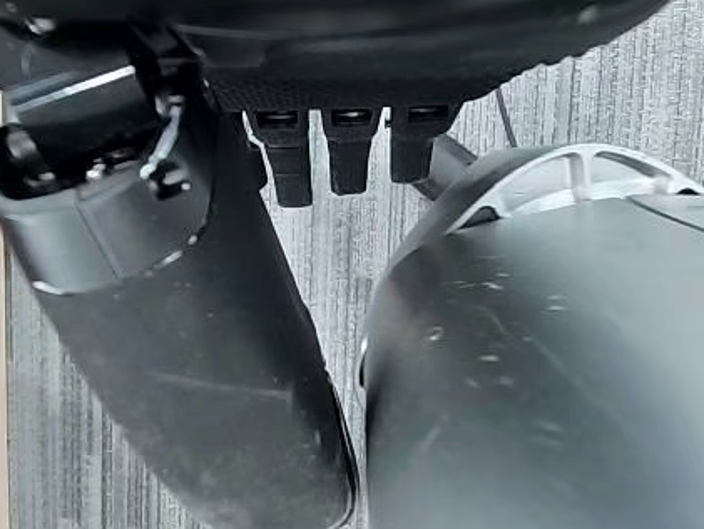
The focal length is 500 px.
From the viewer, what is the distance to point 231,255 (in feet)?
0.224

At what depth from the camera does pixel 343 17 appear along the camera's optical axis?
4.8 cm

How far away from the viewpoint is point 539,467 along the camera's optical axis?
3.39 inches

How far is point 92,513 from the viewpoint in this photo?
65.3 centimetres

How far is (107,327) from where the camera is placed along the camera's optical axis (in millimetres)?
65

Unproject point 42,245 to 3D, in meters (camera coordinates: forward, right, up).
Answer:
(0.058, -0.038, 0.002)

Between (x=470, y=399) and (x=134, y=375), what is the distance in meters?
0.063

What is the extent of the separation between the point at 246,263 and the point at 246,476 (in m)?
0.039

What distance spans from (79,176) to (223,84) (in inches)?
0.90

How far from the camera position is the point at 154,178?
0.058m

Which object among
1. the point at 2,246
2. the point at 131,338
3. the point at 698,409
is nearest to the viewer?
the point at 131,338

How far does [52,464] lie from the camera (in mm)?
646

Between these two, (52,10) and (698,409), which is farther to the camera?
(698,409)

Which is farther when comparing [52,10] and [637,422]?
[637,422]

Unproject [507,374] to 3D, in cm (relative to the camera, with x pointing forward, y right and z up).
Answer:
(10.4, 3.0, -2.1)

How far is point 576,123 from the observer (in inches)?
21.08

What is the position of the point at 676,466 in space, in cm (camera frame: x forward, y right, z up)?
(8.1, 4.7, -3.0)

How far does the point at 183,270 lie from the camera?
65 millimetres

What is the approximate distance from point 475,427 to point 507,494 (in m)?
0.013

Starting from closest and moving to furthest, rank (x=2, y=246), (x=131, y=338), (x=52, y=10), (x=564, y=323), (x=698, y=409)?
(x=52, y=10) < (x=131, y=338) < (x=698, y=409) < (x=564, y=323) < (x=2, y=246)

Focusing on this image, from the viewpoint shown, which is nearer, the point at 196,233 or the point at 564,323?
the point at 196,233

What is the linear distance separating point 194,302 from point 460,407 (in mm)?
58
